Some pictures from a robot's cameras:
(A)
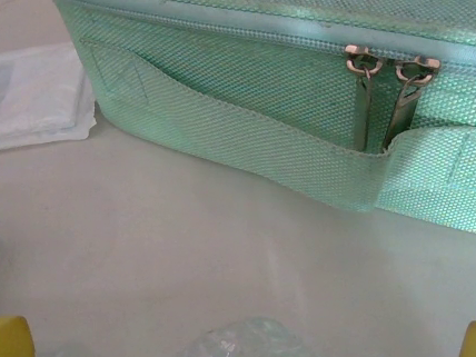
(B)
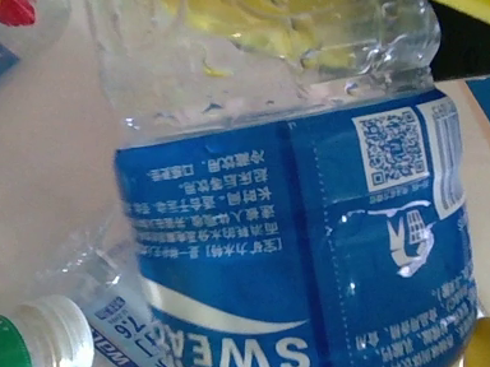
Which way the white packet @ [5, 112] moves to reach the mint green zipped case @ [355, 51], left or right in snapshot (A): right.
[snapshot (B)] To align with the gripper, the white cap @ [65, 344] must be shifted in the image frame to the right.
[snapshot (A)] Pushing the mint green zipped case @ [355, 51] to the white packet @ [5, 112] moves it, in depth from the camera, farther
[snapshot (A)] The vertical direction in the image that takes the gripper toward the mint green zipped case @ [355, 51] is up.
